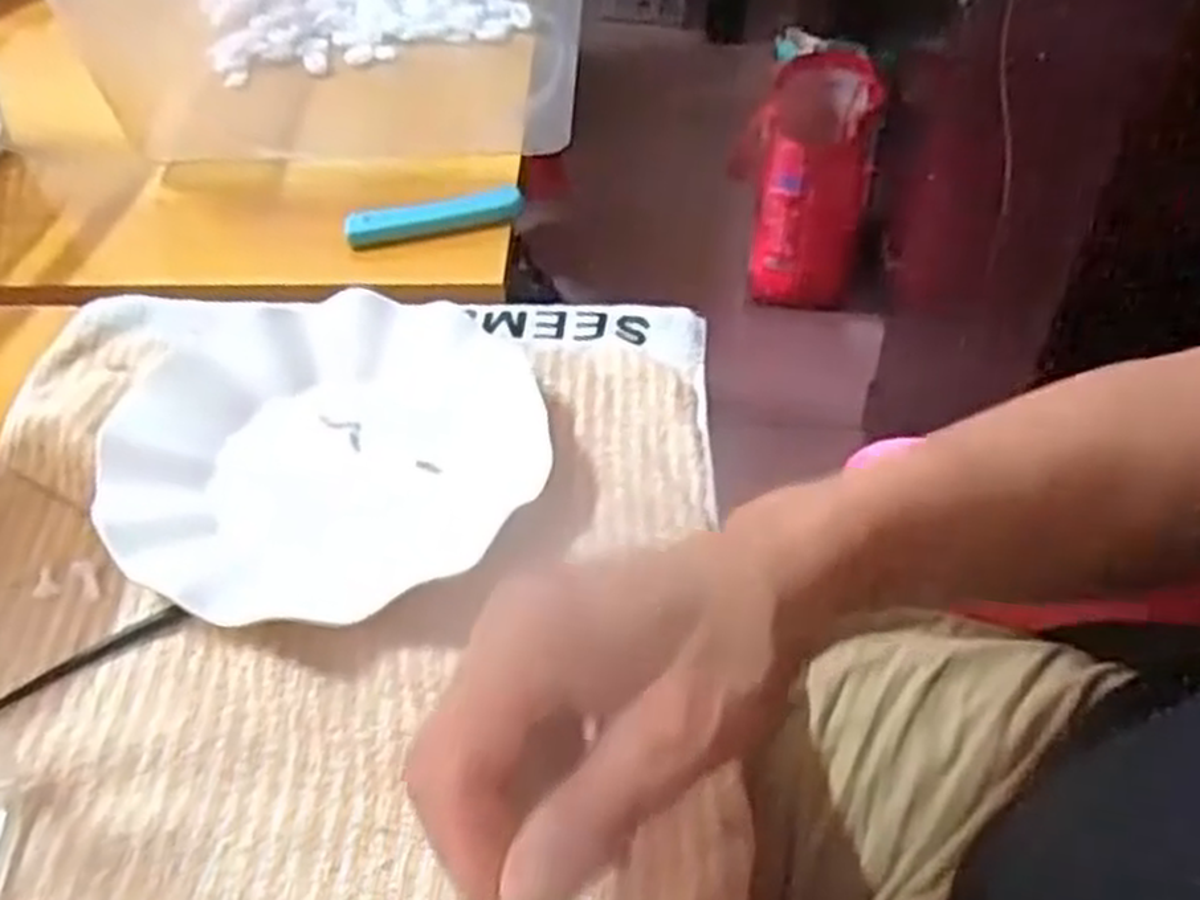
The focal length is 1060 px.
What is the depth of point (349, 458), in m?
0.449
